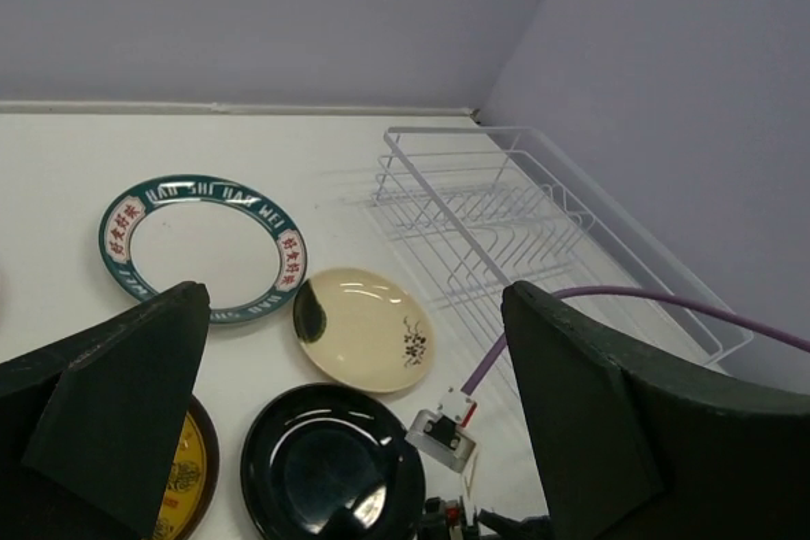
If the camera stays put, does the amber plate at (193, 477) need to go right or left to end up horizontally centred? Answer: right
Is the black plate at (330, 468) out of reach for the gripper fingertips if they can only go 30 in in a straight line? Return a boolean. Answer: false
